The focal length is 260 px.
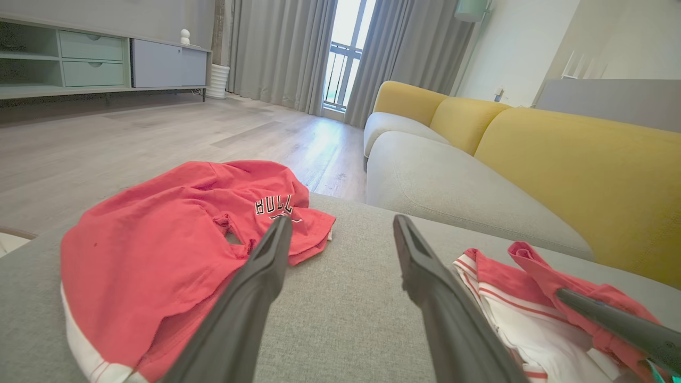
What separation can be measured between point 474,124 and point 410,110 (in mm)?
1101

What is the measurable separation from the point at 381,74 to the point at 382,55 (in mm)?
227

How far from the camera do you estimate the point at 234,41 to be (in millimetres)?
3258

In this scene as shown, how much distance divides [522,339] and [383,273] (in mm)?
135

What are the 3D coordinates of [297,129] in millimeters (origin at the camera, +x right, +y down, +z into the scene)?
(-418, -714, 2520)

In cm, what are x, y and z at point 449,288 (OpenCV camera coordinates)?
(3.0, 2.3, 7.1)

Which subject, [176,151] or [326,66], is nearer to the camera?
[176,151]

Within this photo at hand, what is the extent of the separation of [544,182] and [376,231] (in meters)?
0.949

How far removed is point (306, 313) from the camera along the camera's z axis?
21.5 centimetres

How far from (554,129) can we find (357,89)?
2779mm

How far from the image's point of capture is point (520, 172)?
112.2 cm

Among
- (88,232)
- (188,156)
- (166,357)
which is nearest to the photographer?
(166,357)

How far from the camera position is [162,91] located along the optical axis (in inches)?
100.58

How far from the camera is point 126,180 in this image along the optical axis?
101.0 cm

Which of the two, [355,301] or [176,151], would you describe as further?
[176,151]

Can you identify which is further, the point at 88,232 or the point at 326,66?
the point at 326,66

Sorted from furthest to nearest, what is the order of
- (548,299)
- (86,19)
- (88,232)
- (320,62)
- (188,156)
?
(320,62)
(86,19)
(188,156)
(548,299)
(88,232)

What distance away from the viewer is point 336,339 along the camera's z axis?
20.1 centimetres

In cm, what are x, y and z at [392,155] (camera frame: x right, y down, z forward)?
(20.8, -18.9, 103.1)

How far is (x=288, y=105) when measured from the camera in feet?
11.614

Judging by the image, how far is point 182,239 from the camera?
236 millimetres

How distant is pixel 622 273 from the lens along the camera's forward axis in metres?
0.460

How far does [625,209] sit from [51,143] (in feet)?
7.019
